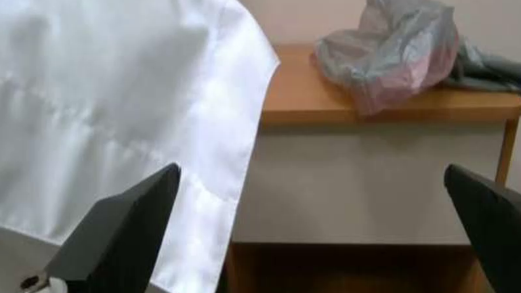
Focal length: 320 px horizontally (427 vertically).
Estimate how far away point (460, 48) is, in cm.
39.7
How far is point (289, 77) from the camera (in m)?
0.478
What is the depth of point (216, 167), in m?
0.156
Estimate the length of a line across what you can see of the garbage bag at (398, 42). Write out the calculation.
Physical size ~ 13.9 cm
Edges: (349, 91), (440, 2)
Apparent size = sqrt((440 - 349)**2 + (91 - 2)**2) = 127 px
